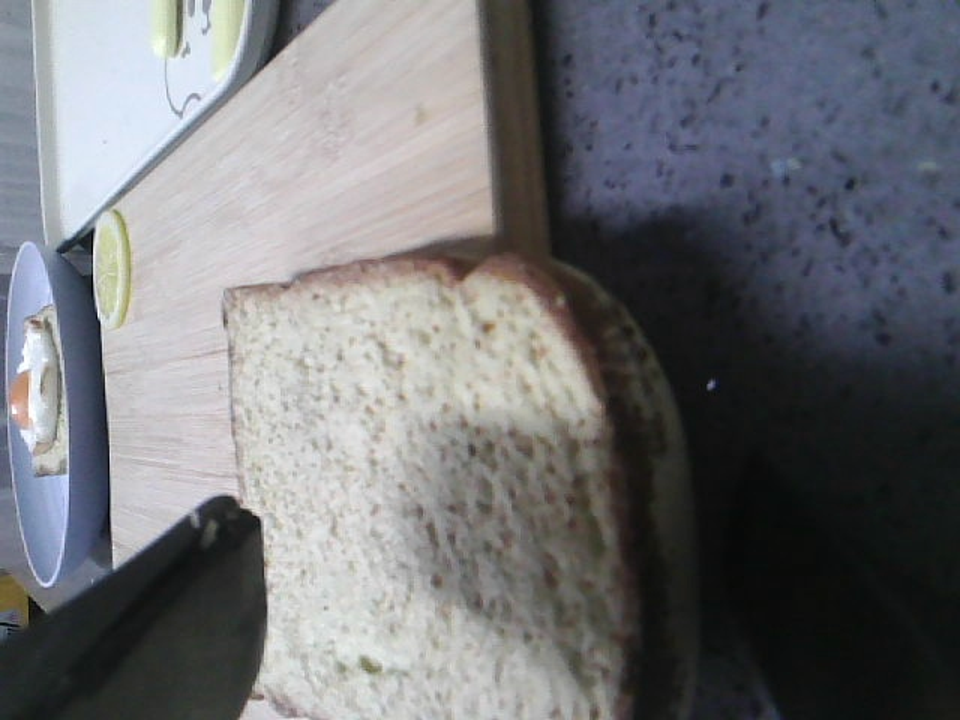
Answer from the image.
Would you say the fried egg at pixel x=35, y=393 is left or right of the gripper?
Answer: left
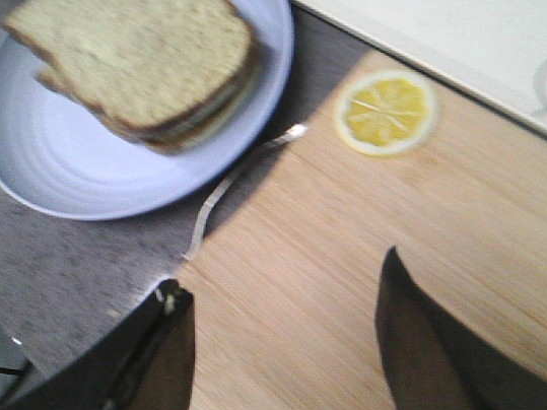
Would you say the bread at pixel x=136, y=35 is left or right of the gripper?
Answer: left
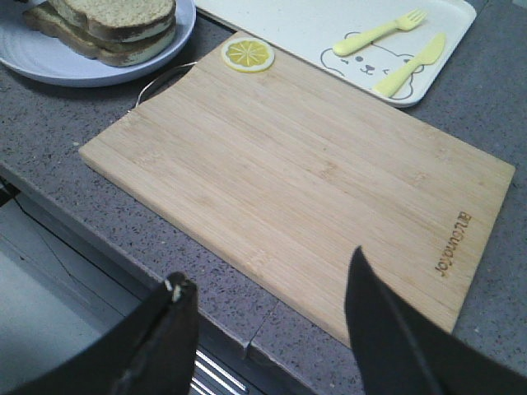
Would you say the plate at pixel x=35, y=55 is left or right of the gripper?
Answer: left
